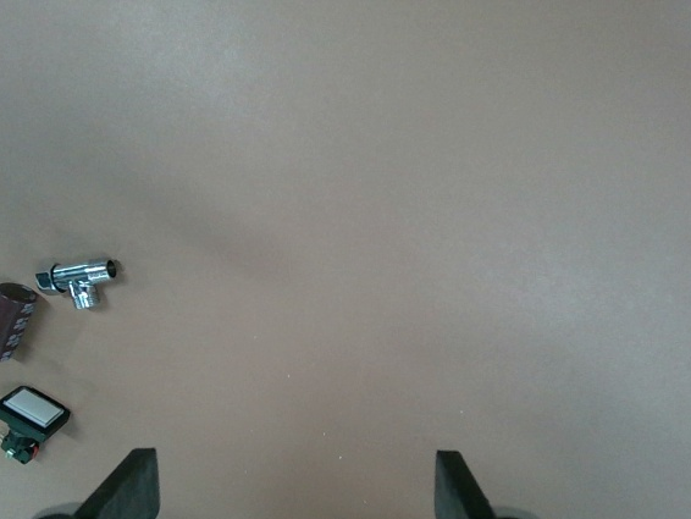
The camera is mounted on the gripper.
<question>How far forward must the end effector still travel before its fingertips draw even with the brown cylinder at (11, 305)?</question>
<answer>About 213 mm.</answer>
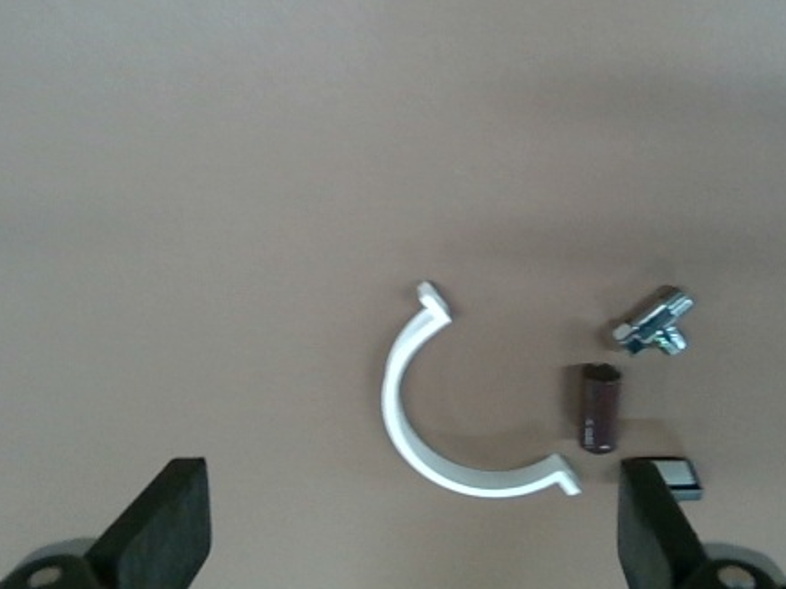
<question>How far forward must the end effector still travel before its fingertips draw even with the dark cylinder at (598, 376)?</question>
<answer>About 337 mm.</answer>
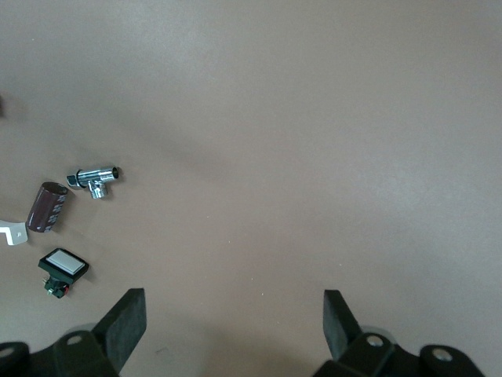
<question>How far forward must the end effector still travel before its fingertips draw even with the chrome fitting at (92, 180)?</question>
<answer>About 213 mm.</answer>
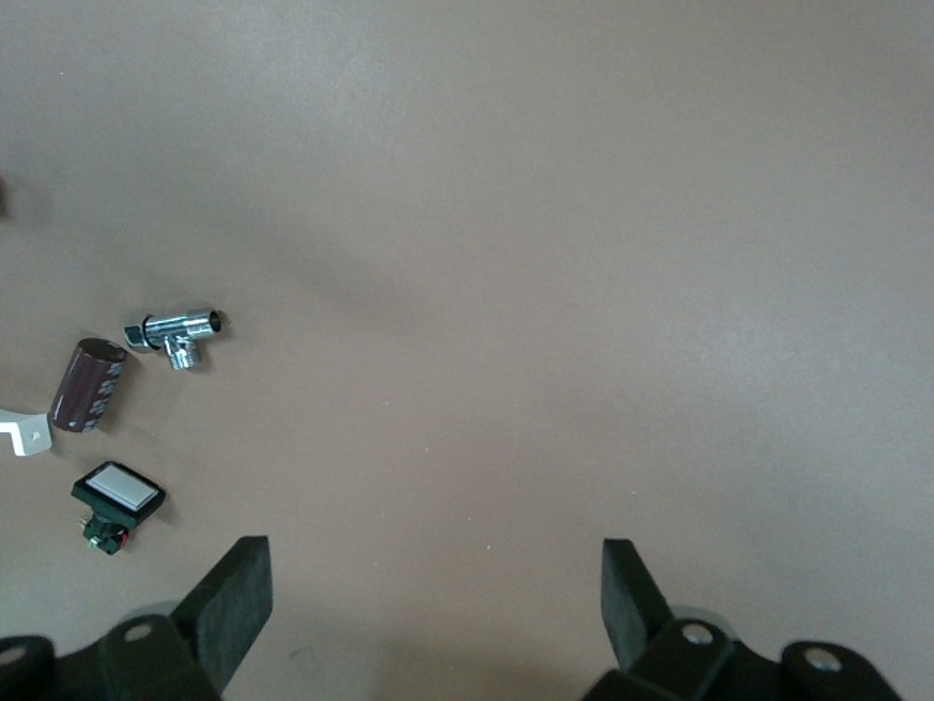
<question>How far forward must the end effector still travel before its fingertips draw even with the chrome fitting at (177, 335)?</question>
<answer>About 213 mm.</answer>
